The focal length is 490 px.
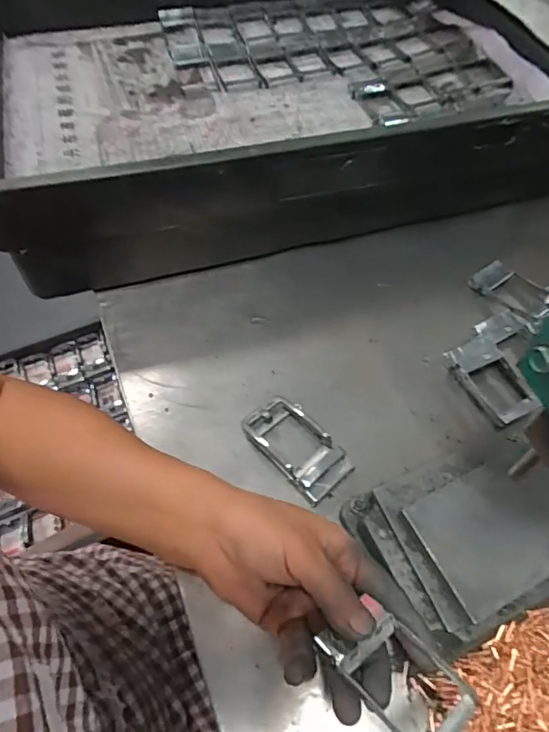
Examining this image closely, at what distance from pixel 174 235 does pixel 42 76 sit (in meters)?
0.256

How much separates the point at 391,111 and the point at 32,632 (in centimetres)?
51.2

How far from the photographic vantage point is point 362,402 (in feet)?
1.250

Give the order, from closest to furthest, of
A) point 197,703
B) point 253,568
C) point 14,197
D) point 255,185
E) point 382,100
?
1. point 253,568
2. point 14,197
3. point 255,185
4. point 197,703
5. point 382,100

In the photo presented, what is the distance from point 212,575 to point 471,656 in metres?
0.158

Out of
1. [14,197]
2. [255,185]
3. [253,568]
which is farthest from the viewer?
[255,185]

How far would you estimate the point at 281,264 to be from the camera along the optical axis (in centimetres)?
45.8

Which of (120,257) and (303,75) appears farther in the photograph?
(303,75)

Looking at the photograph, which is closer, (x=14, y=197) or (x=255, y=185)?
(x=14, y=197)

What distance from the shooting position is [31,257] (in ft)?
1.300

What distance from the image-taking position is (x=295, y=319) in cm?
42.7

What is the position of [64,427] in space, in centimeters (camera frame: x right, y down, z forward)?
(-13.4, 4.1, 32.8)

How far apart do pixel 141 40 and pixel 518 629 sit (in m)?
0.637

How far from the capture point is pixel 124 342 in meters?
0.414

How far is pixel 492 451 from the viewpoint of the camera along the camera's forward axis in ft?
0.994

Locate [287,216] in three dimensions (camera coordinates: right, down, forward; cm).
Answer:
(1.2, -12.7, 43.1)

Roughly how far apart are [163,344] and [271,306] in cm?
9.5

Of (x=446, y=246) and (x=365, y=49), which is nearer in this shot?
(x=446, y=246)

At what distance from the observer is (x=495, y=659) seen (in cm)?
26.9

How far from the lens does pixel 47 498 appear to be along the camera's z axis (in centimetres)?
32.2

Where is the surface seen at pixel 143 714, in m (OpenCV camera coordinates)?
(-0.095, 0.257, 0.361)

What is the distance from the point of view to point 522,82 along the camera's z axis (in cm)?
49.8

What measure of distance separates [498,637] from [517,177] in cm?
40.2
